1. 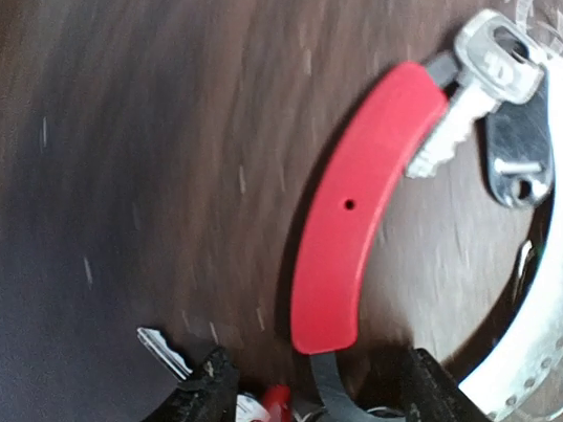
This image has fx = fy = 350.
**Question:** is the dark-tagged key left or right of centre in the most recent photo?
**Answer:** right

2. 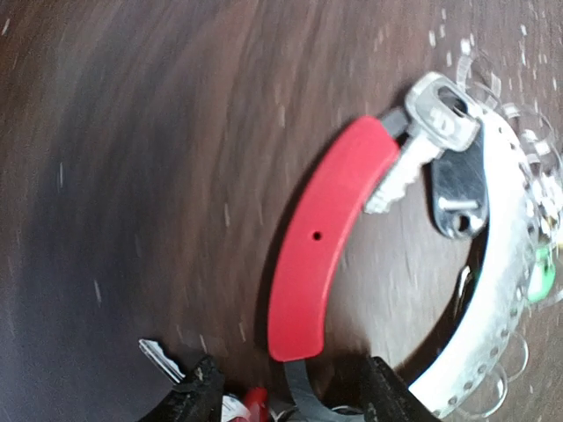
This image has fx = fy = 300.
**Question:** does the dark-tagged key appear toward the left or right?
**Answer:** right

